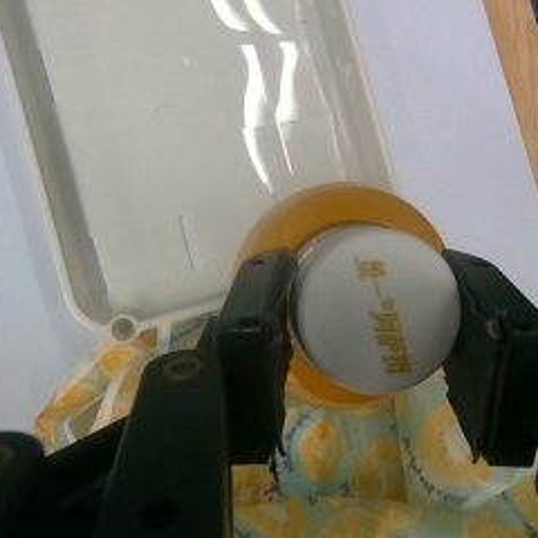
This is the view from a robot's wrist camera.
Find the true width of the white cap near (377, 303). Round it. 3 cm
